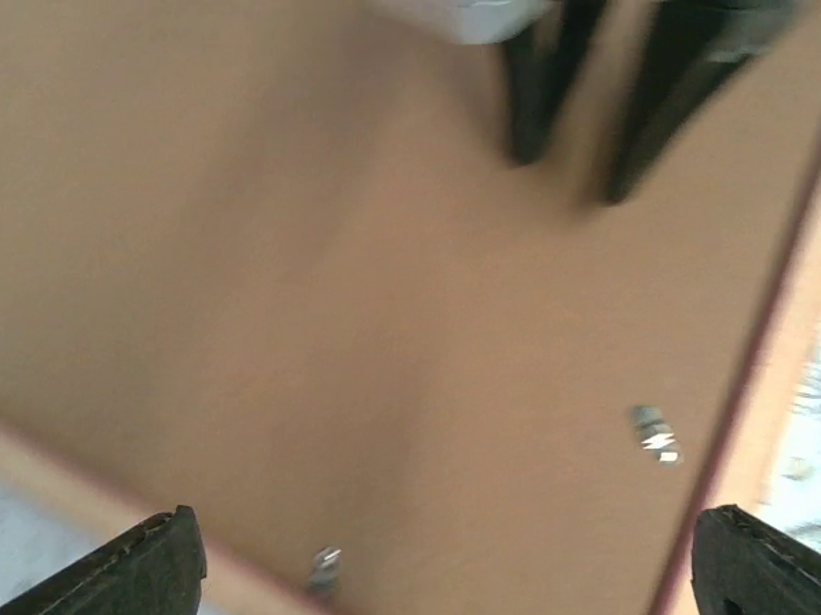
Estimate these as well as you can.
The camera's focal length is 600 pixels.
Query: Should you shift left or right to be lined up with the brown backing board located at (x=311, y=319)?
Result: left
Query: How far from the camera would you say the brown backing board located at (x=311, y=319) is?
Result: 24.8 cm
